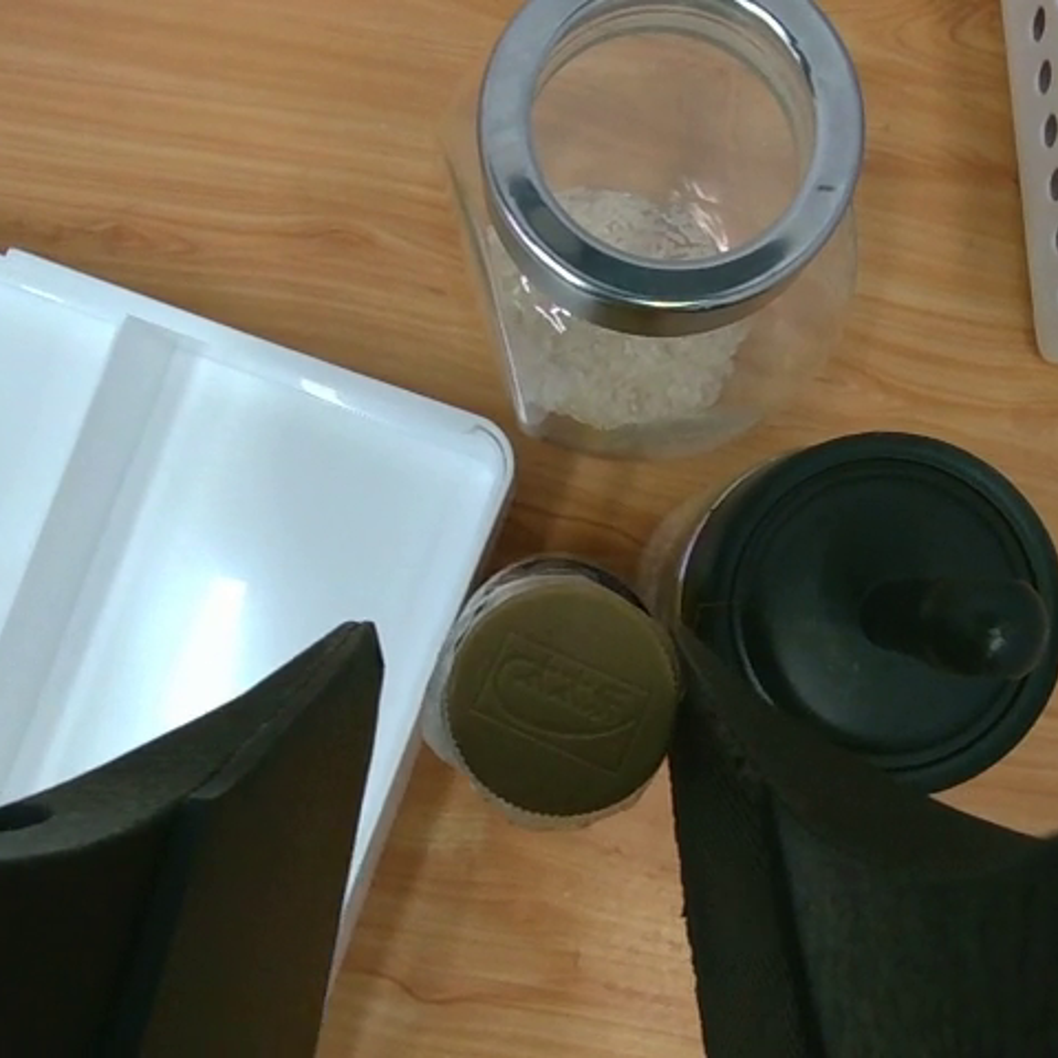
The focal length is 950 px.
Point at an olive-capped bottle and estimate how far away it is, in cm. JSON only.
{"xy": [558, 697], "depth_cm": 11.6}
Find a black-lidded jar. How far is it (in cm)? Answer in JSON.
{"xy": [880, 607], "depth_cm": 15.1}
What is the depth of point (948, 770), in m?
0.155
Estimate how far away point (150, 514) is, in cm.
26.2
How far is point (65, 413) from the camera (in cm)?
26.6
